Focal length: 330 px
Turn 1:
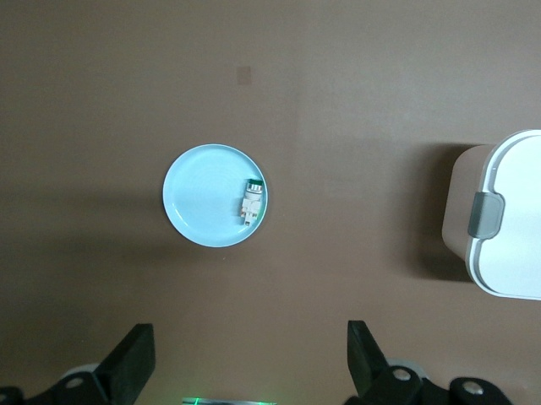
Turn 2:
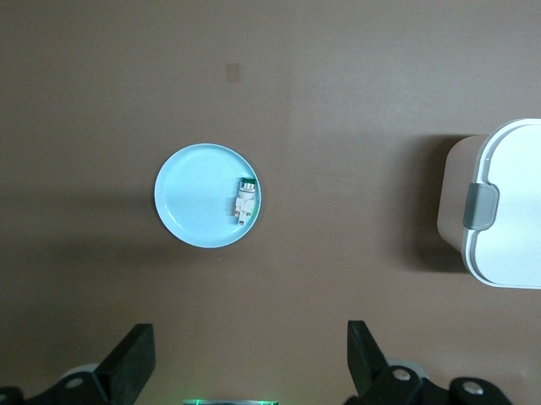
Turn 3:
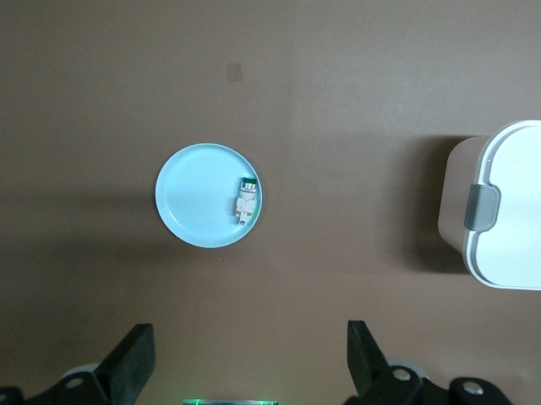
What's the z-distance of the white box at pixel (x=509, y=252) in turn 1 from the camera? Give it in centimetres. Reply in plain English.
Maybe 45.3 centimetres.
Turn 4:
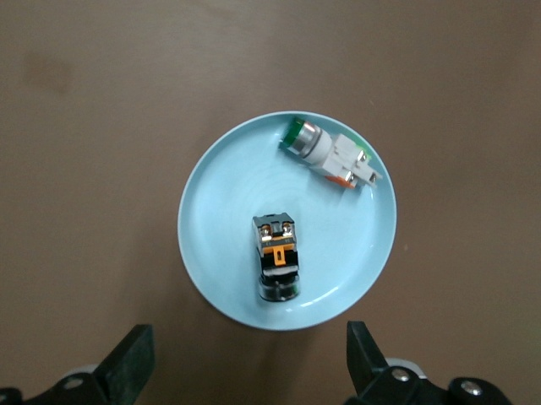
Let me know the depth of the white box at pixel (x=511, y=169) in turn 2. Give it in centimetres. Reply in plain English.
Maybe 43.3 centimetres.
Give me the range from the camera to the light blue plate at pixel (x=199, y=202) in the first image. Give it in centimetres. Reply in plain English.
That's 59.5 centimetres.
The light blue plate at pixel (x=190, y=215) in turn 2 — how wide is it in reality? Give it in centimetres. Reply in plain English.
I'd put it at 18.8 centimetres.
